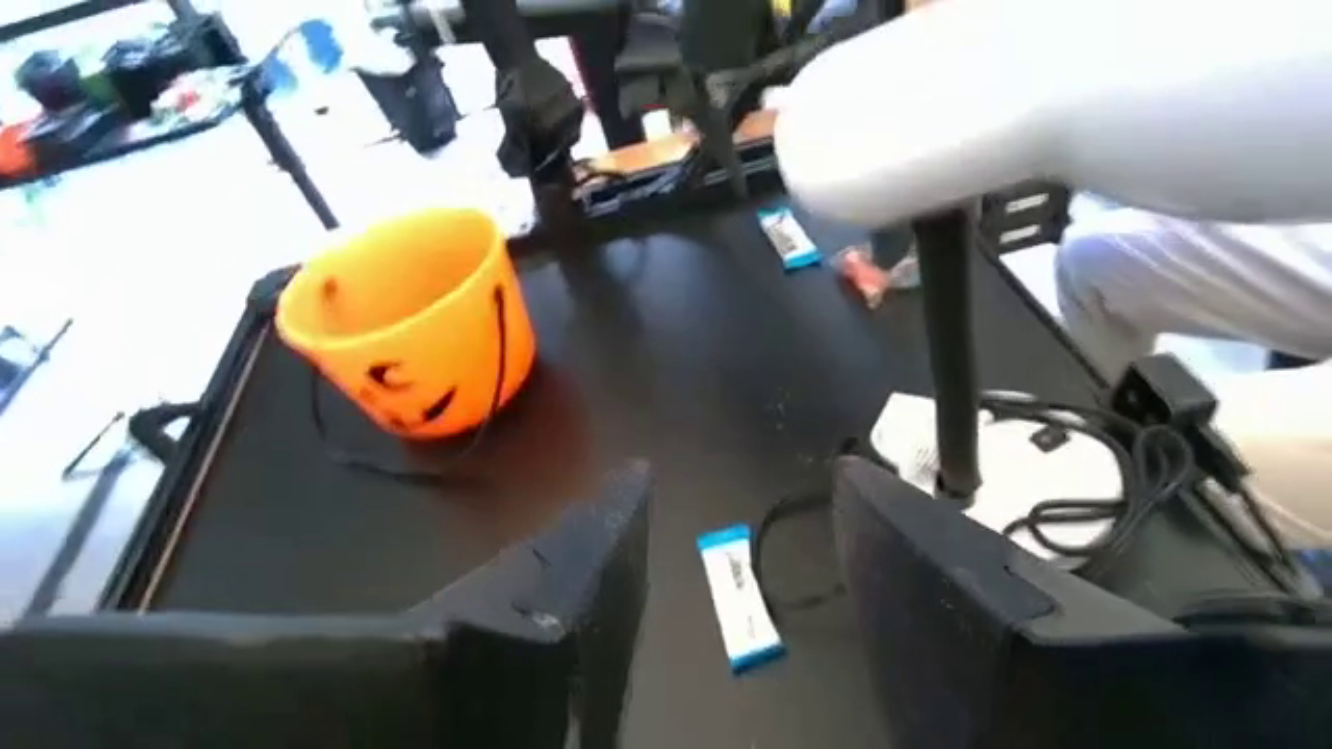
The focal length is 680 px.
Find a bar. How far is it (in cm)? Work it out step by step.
Position in the image: (733, 596)
Endpoints: (723, 529), (759, 664)
Size in pixels = sqrt((759 - 723)^2 + (664 - 529)^2) = 140 px
Physical size ≈ 8.7 cm
Depth = focal length * physical size / size in pixels = 680 * 8.7 / 140 = 42.3 cm
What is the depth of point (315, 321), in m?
0.531
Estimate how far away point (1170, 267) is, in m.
0.763
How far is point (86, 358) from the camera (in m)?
2.482
